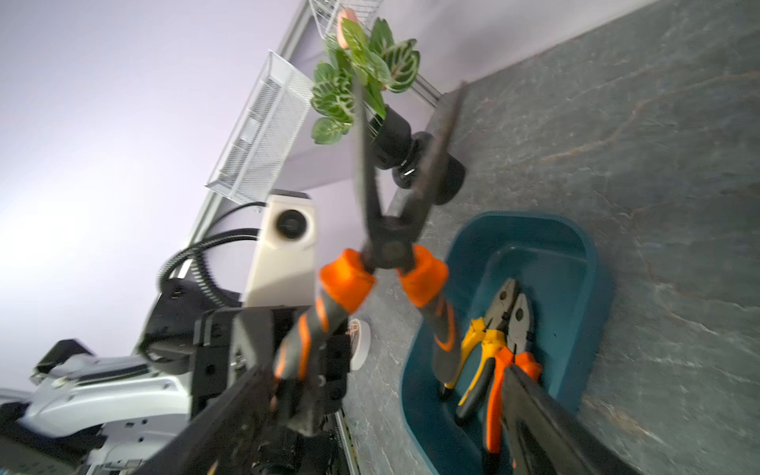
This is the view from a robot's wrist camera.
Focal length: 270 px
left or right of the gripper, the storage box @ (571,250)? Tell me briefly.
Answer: Looks like right.
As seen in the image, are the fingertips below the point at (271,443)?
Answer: Nope.
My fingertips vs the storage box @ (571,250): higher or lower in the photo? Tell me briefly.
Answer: The fingertips are lower in the photo.
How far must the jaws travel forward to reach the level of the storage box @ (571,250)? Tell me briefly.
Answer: 17.2 centimeters or so.
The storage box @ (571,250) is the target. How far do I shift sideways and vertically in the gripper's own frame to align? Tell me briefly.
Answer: It's 19.0 centimeters right and 4.9 centimeters down.
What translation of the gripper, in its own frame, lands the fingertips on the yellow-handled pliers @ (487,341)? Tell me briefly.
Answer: Go 11.4 centimeters right, 14.4 centimeters down and 14.9 centimeters forward.
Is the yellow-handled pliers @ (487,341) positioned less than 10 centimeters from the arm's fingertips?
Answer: Nope.
